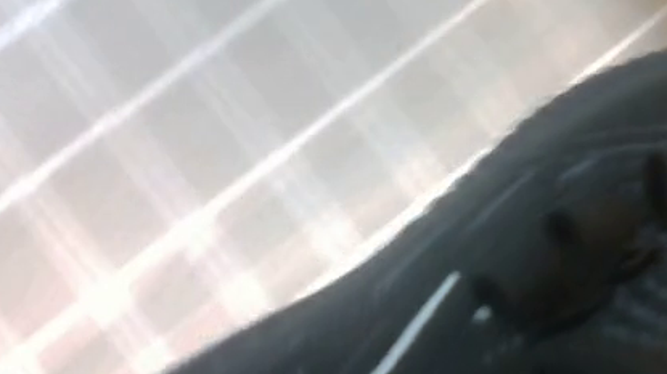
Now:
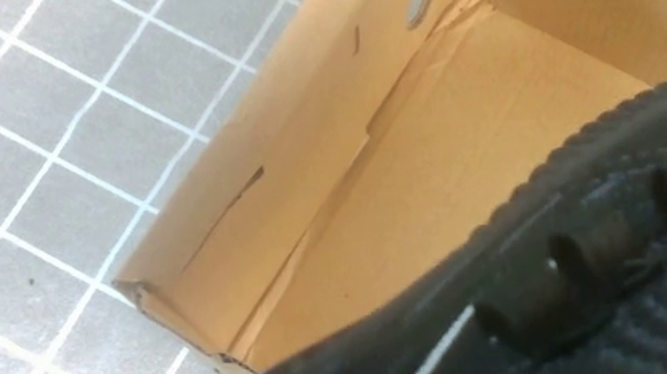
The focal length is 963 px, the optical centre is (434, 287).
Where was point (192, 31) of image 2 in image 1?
out of view
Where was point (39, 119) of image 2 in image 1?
out of view
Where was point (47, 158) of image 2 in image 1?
out of view
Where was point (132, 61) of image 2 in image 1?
out of view
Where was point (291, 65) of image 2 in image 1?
out of view
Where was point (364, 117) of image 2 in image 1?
out of view
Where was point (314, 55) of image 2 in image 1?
out of view
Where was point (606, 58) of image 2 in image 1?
out of view
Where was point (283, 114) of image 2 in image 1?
out of view
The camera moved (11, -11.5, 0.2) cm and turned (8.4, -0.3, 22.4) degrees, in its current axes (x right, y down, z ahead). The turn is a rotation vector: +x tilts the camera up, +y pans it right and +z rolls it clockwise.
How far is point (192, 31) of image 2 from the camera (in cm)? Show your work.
In image 1: out of view, so can't triangulate
Estimated depth ≈ 45.6 cm
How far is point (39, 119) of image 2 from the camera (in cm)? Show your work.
In image 1: out of view, so can't triangulate
Estimated depth ≈ 44.4 cm
